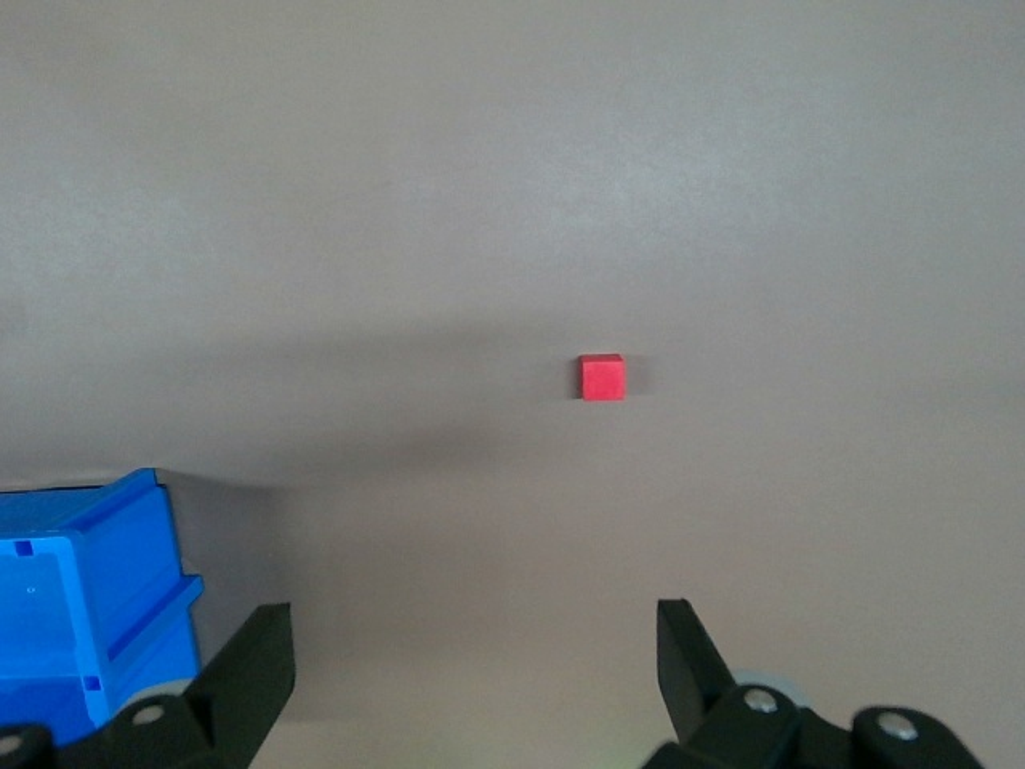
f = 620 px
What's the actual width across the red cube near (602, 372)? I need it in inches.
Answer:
about 1.5 inches
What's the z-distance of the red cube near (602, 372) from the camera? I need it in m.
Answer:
about 0.528 metres
